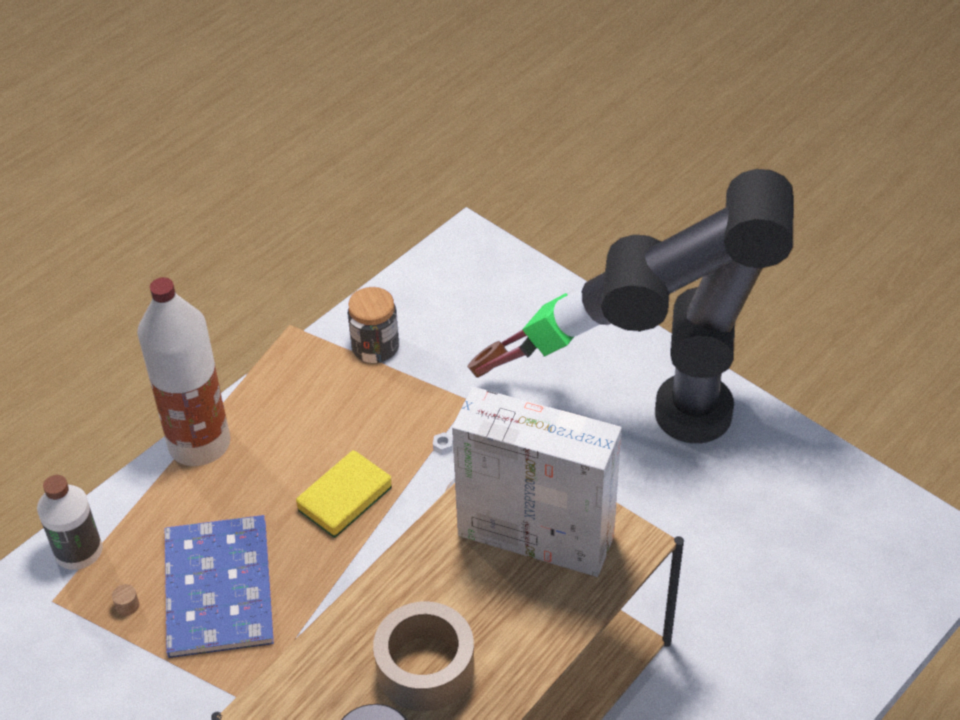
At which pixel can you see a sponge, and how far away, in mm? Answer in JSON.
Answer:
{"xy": [344, 493], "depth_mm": 2172}

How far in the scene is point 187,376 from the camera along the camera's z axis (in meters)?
2.106

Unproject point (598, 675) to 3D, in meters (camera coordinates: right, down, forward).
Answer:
(0.146, 0.388, 2.001)

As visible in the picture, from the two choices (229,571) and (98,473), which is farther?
(98,473)

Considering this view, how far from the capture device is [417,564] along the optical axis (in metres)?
1.859

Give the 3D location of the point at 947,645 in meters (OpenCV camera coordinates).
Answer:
(0.893, 0.545, 3.105)

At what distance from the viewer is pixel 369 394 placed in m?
2.321

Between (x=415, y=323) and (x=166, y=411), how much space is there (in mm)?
425

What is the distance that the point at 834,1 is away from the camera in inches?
175.61

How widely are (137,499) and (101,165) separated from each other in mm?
2045

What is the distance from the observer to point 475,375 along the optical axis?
2.245 metres

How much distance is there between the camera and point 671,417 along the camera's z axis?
2.237m

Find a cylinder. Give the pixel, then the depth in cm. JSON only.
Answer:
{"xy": [125, 599], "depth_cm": 206.6}

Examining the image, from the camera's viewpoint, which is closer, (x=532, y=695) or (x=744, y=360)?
(x=532, y=695)

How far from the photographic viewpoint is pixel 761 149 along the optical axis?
13.326 feet

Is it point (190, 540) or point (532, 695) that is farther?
point (190, 540)

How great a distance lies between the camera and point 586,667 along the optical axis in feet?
6.591

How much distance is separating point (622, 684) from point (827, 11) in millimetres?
2892

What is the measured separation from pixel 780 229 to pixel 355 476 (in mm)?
661
